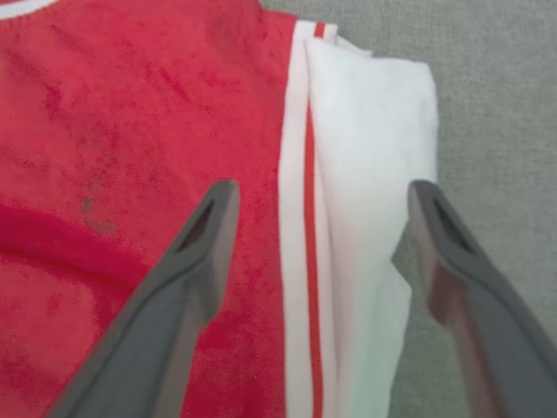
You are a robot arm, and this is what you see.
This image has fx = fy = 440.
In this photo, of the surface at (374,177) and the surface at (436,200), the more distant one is the surface at (374,177).
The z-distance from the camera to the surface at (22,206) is 147 mm.
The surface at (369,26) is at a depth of 174 mm.
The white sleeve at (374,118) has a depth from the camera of 146 mm.
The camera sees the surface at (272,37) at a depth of 164 mm.
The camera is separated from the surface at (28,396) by 135 mm.
